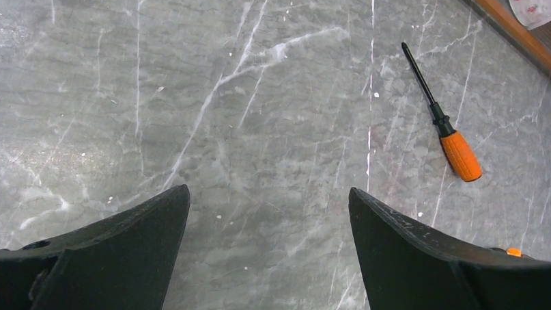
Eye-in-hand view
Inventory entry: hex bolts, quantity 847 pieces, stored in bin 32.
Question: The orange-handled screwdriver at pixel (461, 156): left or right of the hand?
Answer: right

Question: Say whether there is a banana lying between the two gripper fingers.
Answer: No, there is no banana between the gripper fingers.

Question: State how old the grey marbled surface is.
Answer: The photo can't show how old the grey marbled surface is.

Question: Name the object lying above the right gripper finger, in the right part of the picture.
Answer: A screwdriver

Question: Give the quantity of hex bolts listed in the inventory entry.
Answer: The inventory entry lists 847 pieces of hex bolts.

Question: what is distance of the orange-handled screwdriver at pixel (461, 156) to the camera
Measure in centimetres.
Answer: about 35.0 centimeters

